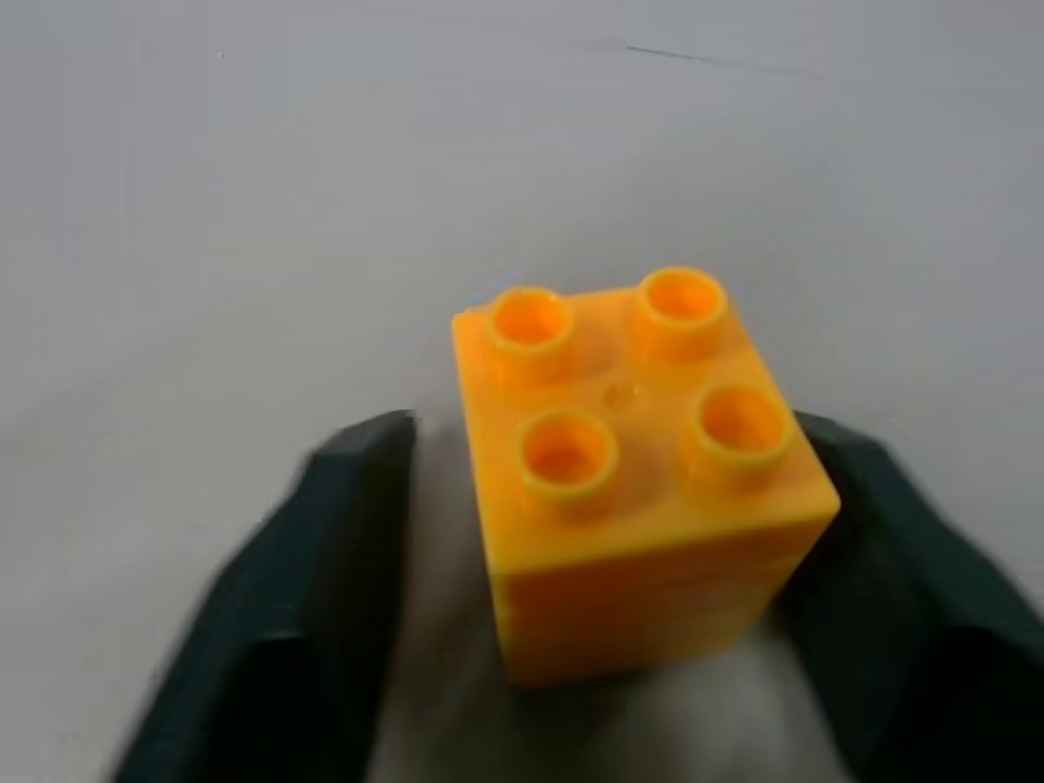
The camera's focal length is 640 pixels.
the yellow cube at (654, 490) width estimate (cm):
3.5
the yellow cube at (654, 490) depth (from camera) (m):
0.065
